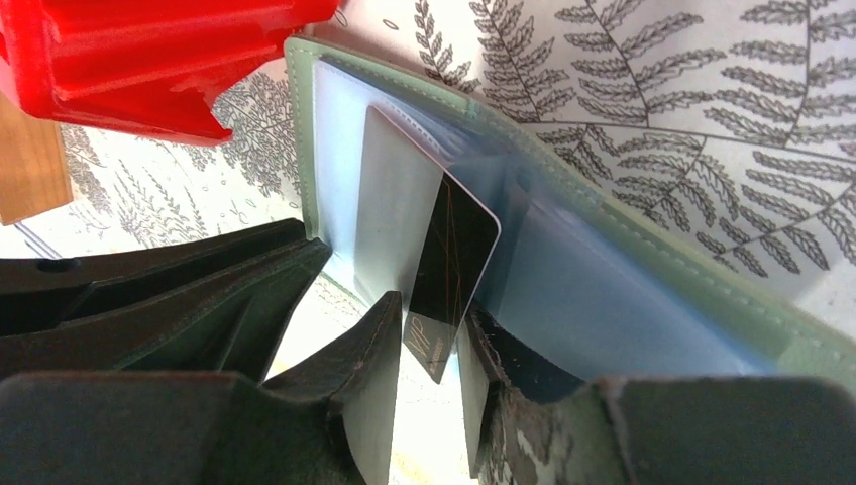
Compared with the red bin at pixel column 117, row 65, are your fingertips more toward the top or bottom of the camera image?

The fingertips are nearer the bottom of the camera image than the red bin at pixel column 117, row 65.

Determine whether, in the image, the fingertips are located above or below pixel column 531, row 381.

The fingertips appear above pixel column 531, row 381 in the image.

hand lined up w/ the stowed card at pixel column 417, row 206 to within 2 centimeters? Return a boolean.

false

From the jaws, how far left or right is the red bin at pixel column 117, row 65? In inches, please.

2.3 inches left to line up with the red bin at pixel column 117, row 65.

